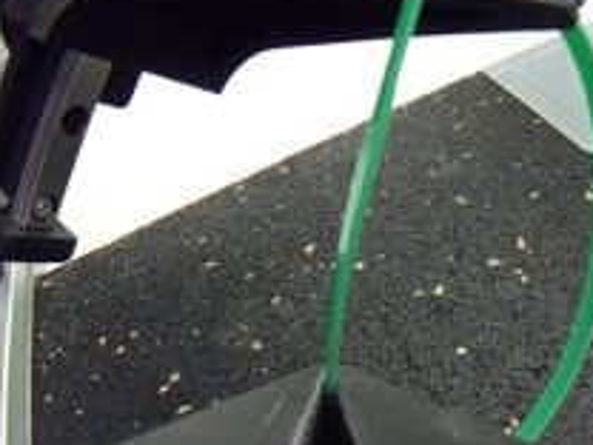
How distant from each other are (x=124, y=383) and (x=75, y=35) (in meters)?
0.279

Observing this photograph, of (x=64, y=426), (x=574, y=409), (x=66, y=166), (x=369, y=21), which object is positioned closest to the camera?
(x=369, y=21)

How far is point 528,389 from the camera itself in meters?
0.262

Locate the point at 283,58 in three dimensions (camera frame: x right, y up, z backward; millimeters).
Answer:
(-13, 150, -582)

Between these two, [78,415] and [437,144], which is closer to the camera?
[78,415]

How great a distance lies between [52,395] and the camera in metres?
0.359

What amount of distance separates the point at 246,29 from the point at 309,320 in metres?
0.231

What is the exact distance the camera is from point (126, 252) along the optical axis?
436 mm

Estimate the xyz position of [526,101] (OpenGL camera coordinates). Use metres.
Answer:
(0.151, 0.080, -0.404)

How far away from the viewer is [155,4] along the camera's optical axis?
0.111 m

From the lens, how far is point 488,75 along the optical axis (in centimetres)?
43.8

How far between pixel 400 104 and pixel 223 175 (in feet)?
0.457

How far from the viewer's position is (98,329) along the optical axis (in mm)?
387

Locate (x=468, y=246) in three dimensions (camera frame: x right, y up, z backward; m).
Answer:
(0.091, -0.013, -0.333)

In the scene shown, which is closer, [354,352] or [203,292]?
[354,352]

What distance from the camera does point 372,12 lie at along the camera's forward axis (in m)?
0.102

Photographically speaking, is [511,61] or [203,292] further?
[511,61]

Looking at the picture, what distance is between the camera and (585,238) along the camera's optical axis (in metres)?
0.308

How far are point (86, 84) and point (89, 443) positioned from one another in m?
0.253

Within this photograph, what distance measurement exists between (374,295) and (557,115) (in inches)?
6.67

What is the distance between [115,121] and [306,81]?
0.196 metres

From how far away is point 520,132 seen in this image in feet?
1.264

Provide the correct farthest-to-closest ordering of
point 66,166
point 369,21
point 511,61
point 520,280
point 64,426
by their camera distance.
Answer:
point 511,61, point 64,426, point 520,280, point 66,166, point 369,21
